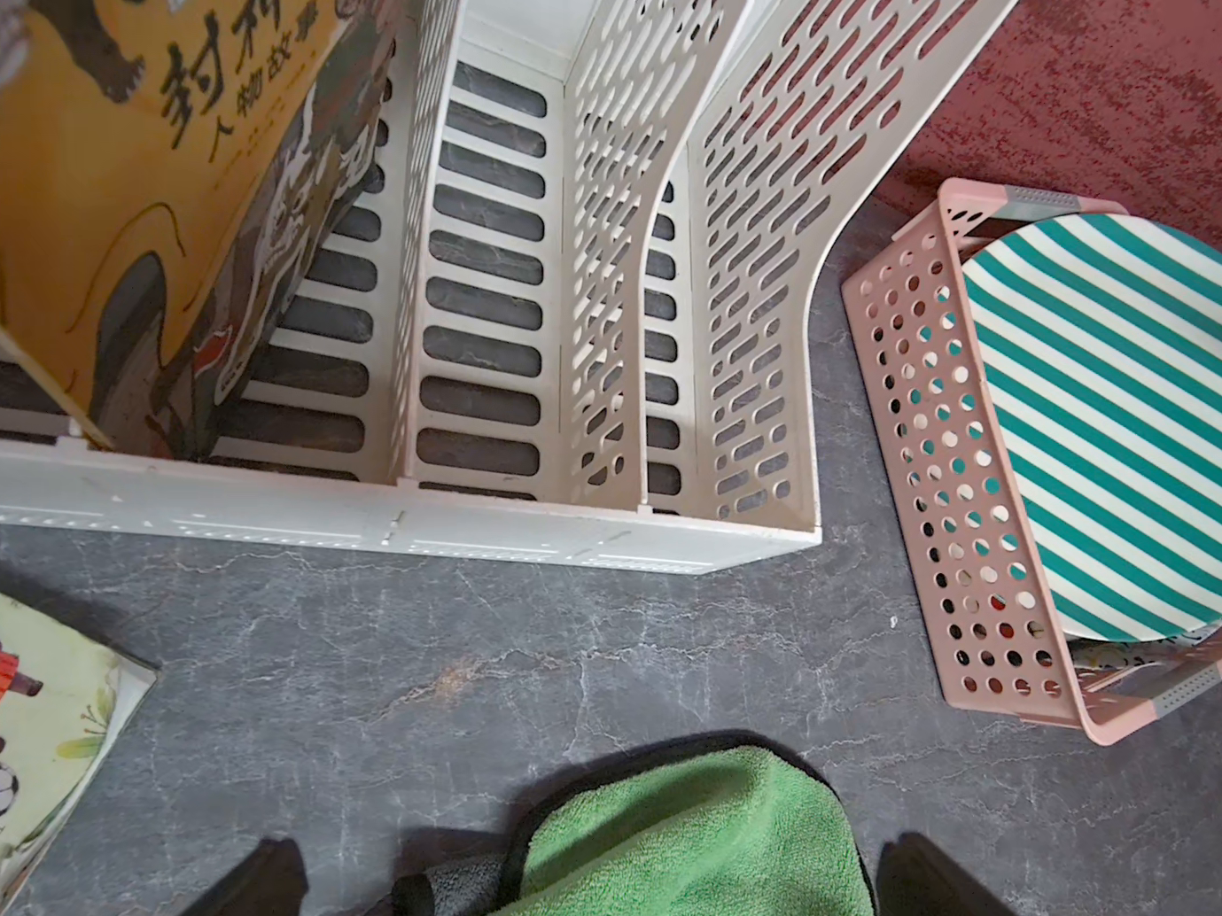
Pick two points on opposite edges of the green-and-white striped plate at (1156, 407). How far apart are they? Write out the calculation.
True size ≈ 24.7 cm
Edge pixels: (1101, 215), (1218, 619)
Size in pixels = sqrt((1218 - 1101)^2 + (619 - 215)^2) = 421 px
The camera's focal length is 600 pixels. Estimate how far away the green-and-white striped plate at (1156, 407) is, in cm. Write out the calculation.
Depth = focal length * true size / size in pixels = 600 * 24.7 / 421 = 35.2 cm
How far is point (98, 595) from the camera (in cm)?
21.8
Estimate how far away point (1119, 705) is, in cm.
32.5
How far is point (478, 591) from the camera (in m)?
0.273
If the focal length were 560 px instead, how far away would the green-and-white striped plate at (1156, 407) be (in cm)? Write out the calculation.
Depth = focal length * true size / size in pixels = 560 * 24.7 / 421 = 32.9 cm
